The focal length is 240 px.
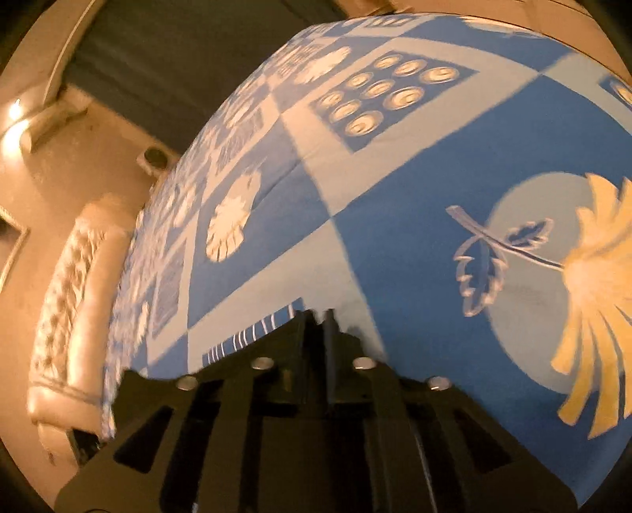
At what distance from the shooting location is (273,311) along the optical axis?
16.4 centimetres

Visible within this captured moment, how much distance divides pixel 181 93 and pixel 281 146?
3.163 meters

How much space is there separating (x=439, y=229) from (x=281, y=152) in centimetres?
20.8

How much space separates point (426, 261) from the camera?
0.108 metres

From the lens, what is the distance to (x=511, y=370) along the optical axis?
2.48 inches

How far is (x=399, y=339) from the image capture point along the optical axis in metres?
0.102

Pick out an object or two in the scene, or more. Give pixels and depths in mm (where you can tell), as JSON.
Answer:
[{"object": "flat blue-and-white patterned bedsheet", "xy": [395, 190], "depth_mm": 135}, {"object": "padded cream headboard", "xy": [75, 300]}]

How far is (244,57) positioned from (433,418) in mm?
3232

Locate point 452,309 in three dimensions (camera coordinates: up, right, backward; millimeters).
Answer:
(-23, 58, -91)

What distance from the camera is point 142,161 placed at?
2.265 meters

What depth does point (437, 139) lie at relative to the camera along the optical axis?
12.6 centimetres

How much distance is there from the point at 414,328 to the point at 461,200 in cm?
6.7

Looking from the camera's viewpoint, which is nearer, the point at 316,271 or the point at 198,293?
the point at 316,271

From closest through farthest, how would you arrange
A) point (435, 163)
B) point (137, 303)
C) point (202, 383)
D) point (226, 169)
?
point (202, 383), point (435, 163), point (226, 169), point (137, 303)

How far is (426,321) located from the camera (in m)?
0.097

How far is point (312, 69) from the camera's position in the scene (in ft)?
1.118

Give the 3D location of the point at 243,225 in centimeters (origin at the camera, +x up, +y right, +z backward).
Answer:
(3.3, -7.8, -24.7)

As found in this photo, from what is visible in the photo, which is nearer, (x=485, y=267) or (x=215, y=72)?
(x=485, y=267)
